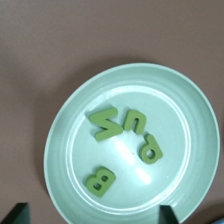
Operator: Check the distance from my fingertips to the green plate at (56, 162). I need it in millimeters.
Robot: About 99 millimeters straight-line.
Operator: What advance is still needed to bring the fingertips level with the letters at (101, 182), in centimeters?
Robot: 10.8 centimeters forward.
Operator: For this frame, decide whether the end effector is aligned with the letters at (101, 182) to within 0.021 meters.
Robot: yes
